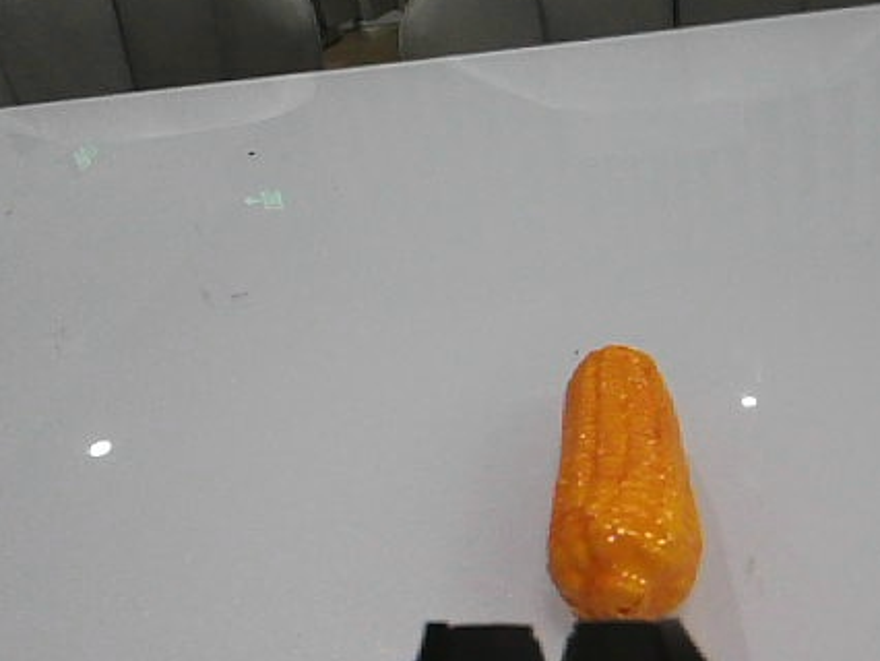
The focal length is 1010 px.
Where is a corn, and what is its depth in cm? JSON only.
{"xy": [622, 480], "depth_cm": 30.4}
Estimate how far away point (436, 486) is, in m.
0.38
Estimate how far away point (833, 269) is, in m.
0.47
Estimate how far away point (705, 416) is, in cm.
39.5
